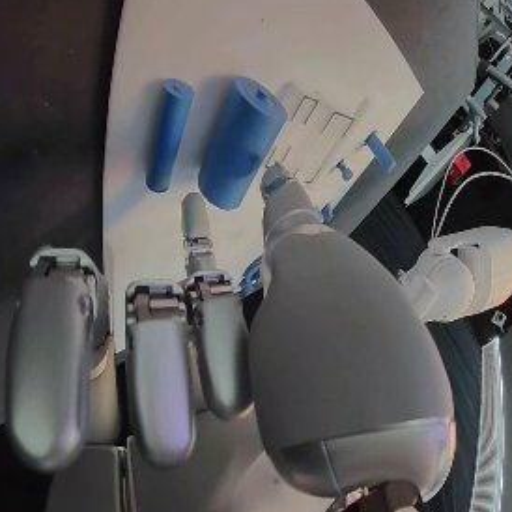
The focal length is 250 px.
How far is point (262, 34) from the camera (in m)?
0.110
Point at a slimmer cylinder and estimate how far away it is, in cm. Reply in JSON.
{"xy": [170, 133], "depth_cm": 10.7}
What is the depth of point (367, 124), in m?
0.256
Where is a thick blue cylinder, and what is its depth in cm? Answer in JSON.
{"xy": [238, 144], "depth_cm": 12.7}
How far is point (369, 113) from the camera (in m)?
0.240
